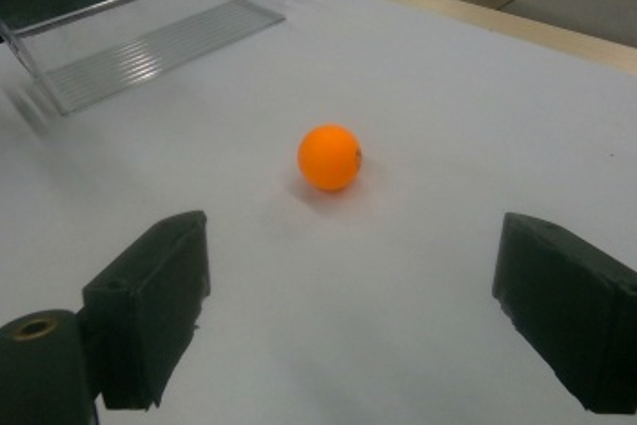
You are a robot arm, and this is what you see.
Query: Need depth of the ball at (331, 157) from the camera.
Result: 235 mm
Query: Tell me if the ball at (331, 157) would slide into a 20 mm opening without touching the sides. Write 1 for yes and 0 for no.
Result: 0
